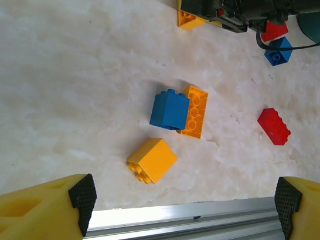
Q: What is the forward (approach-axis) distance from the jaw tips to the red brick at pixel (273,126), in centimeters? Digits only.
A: 26.7
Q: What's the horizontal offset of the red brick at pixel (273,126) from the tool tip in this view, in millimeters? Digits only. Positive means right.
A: 151
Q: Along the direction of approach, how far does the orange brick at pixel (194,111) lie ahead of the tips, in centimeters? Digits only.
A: 19.4
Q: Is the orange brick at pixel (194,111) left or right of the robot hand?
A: right
